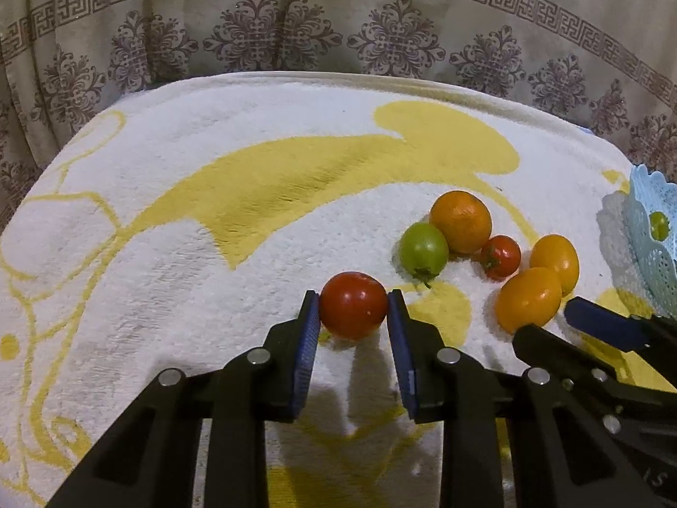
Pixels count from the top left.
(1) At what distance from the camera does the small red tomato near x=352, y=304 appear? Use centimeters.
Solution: 11.3 cm.
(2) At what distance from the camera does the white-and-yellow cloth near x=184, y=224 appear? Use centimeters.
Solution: 15.6 cm.
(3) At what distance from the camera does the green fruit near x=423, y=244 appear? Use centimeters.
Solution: 15.6 cm.
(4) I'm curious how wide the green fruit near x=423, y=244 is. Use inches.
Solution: 1.1 in.
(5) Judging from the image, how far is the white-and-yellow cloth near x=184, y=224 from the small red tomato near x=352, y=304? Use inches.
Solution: 4.4 in.
